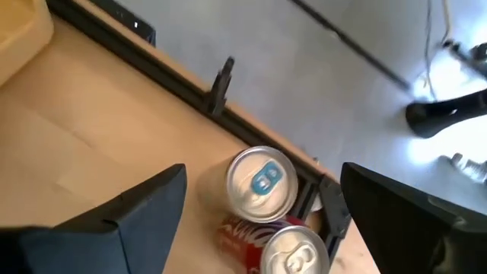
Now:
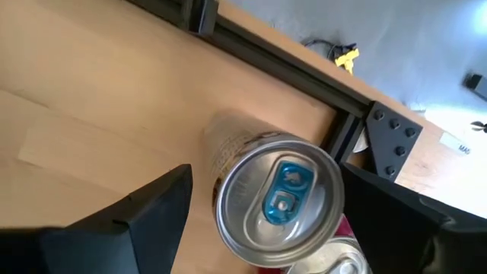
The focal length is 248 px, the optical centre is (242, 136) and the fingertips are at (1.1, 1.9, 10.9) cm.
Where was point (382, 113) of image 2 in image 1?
[329, 183]
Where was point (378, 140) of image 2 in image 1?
[328, 202]
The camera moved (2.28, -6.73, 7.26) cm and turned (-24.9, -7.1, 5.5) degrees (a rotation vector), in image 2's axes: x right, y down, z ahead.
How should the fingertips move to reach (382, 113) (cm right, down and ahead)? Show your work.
In image 1: (329, 183)
Lens distortion: small
With the camera's turn undone = (329, 183) rotated by (24.9, 7.1, -5.5) degrees = (367, 62)
Disparity in y = 62 - 113 = -51 px
Pixels from centre = 62 - 136 = -74 px
Depth = (focal length * move down - pixels from centre * move ahead) / disparity = (248 * (-6.73) - (-74) * 7.26) / (-51) = (-1669.04 - (-537.24)) / (-51) = -1131.8 / (-51) = 22.2 cm
Right of the camera = (x - centre x) * depth / focal length = (382 - 242) * 22.2 / 248 = 12.5 cm
Down from the camera = (y - centre y) * depth / focal length = (113 - 136) * 22.2 / 248 = -2.1 cm
Offset = (right, down, depth) - fingertips = (12.5, -2.1, 22.2) - (1.1, 1.9, 10.9) = (11.4, -4.0, 11.3) cm
Between the fingers? no
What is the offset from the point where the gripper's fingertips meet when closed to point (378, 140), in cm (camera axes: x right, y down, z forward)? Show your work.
In image 1: (328, 202)
Lens distortion: small
With the camera's turn undone = (328, 202) rotated by (24.9, 7.1, -5.5) degrees = (364, 82)
Disparity in y = 82 - 140 = -58 px
Pixels from centre = 82 - 136 = -54 px
Depth = (focal length * move down - pixels from centre * move ahead) / disparity = (248 * (-6.73) - (-54) * 7.26) / (-58) = (-1669.04 - (-392.04)) / (-58) = -1277 / (-58) = 22.0 cm
Right of the camera = (x - centre x) * depth / focal length = (378 - 242) * 22.0 / 248 = 12.1 cm
Down from the camera = (y - centre y) * depth / focal length = (140 - 136) * 22.0 / 248 = 0.4 cm
Offset = (right, down, depth) - fingertips = (12.1, 0.4, 22.0) - (1.1, 1.9, 10.9) = (11.0, -1.5, 11.1) cm
Between the fingers? no
